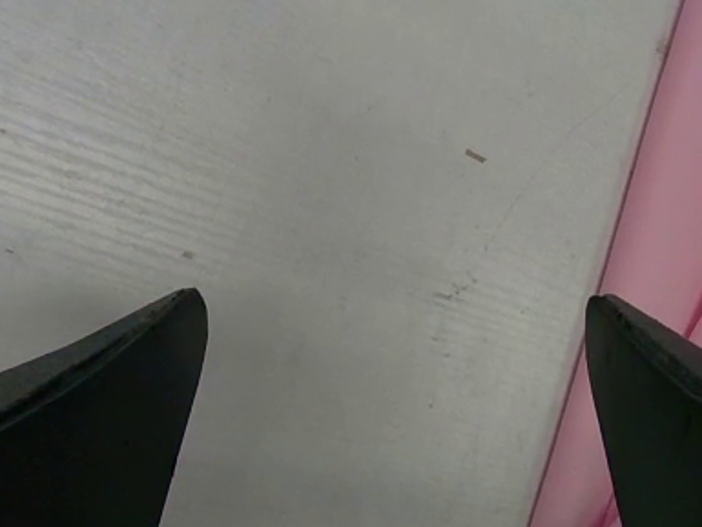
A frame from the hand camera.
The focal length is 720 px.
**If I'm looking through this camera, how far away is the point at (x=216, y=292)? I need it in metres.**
approx. 0.252 m

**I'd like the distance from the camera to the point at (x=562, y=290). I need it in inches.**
approx. 12.4 in

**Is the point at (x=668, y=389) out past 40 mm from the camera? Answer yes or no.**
yes

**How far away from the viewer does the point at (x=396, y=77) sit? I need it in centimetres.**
approx. 27.7 cm

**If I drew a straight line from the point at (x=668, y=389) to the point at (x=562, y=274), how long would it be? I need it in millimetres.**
approx. 224 mm

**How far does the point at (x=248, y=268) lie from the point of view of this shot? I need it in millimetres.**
approx. 256 mm

